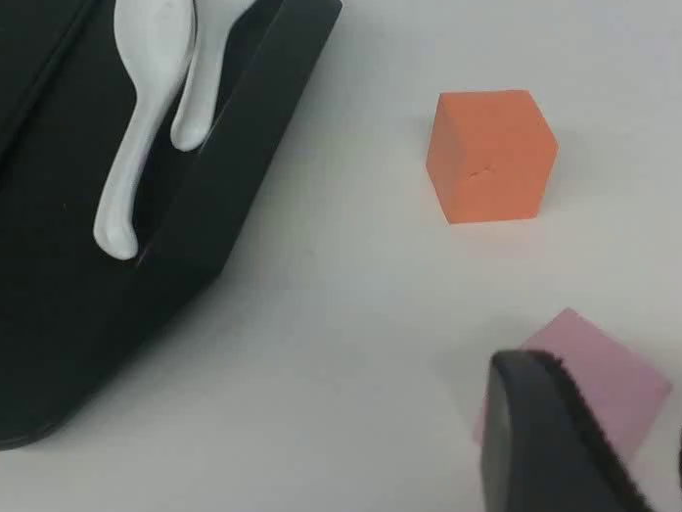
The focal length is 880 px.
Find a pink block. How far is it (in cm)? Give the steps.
Pixel: (599, 383)
Edge pixels: (555, 317), (653, 426)
Apparent span = sqrt((653 - 555)**2 + (426 - 317)**2) = 147 px
True span ~ 3.6 cm
Depth = focal length * true span / apparent span = 880 * 3.6 / 147 = 21.6 cm
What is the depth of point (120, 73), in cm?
36.7
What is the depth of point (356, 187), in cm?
33.3
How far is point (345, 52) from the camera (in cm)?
40.3
